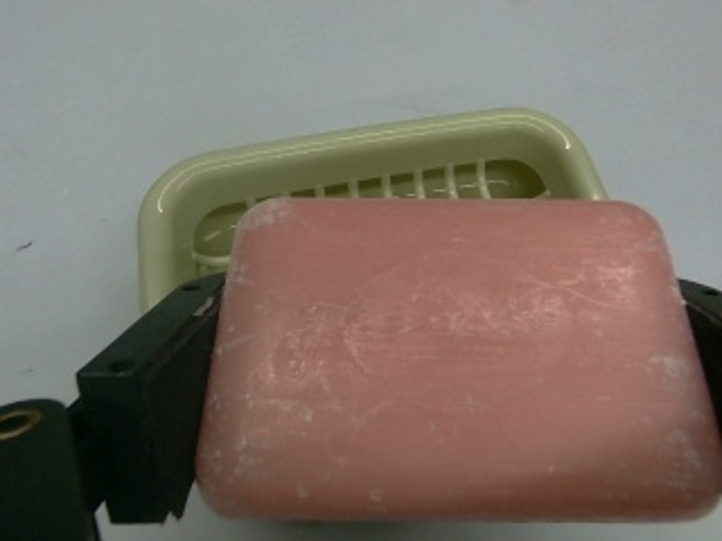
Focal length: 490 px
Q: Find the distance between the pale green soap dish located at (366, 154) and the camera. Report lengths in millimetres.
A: 137
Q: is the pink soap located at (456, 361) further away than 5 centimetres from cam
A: yep
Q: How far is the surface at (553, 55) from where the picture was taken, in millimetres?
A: 192
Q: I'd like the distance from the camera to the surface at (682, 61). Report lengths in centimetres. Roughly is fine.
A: 19
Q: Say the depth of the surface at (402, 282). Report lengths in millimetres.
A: 76
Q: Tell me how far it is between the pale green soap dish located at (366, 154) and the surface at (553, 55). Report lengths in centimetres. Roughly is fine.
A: 11
